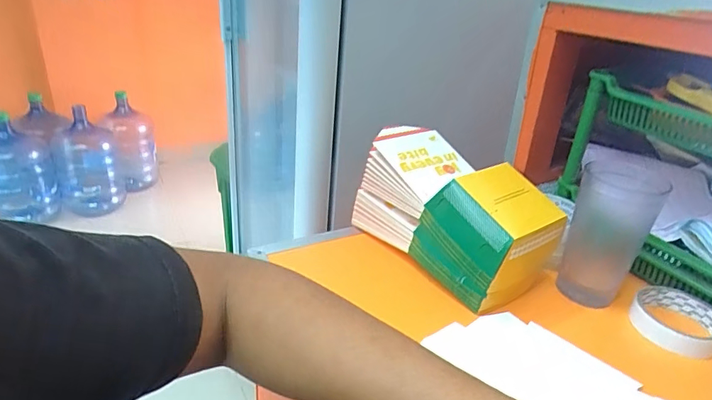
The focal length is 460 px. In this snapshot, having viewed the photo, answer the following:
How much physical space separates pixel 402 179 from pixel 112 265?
0.36m

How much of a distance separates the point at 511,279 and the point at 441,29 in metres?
0.34

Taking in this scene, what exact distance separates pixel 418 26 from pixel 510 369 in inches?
15.54

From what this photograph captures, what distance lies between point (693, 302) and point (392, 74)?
487mm

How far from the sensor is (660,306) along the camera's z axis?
52.9 centimetres

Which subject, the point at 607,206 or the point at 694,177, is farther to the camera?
the point at 694,177

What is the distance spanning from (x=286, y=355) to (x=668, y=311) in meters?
0.46

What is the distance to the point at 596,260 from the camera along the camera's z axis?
0.51 m

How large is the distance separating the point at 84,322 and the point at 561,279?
487mm

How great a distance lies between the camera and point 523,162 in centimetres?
67.7

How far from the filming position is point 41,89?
190.0 cm

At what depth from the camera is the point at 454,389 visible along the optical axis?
11.26 inches

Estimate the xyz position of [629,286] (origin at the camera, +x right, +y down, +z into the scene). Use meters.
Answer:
(0.311, 0.098, 0.528)

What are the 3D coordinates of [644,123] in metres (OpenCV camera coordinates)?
(0.387, -0.102, 0.623)

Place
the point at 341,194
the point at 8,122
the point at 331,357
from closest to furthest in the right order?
the point at 331,357
the point at 341,194
the point at 8,122

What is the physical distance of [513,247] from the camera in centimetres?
44.6

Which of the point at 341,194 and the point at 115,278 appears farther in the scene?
the point at 341,194

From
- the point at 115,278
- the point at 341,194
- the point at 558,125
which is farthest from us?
the point at 341,194

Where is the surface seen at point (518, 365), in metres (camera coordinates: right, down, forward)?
(0.161, 0.164, 0.459)

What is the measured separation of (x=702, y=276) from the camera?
499 millimetres

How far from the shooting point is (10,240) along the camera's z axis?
0.765ft

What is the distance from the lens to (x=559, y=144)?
70.3cm

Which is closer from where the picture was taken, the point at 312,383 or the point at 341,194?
the point at 312,383
